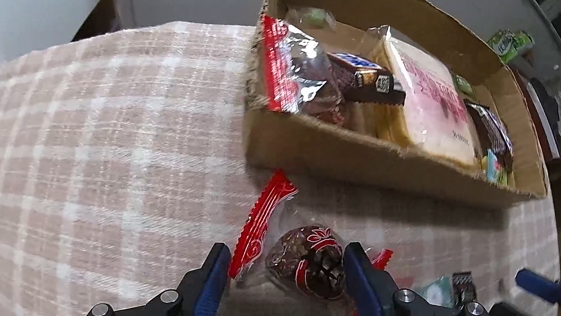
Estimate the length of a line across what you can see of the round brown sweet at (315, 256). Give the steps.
Real span ≈ 3.2 cm
Edge pixels: (296, 287), (331, 231)
Apparent span = sqrt((331 - 296)^2 + (287 - 231)^2) = 66 px
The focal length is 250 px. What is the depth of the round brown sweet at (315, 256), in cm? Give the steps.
Depth = focal length * real span / apparent span = 250 * 3.2 / 66 = 12.1 cm
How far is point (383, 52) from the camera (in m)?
0.15
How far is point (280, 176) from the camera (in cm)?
12.8
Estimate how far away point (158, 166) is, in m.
0.13
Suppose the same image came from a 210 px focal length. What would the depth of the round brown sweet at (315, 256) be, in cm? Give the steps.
Depth = focal length * real span / apparent span = 210 * 3.2 / 66 = 10.2 cm
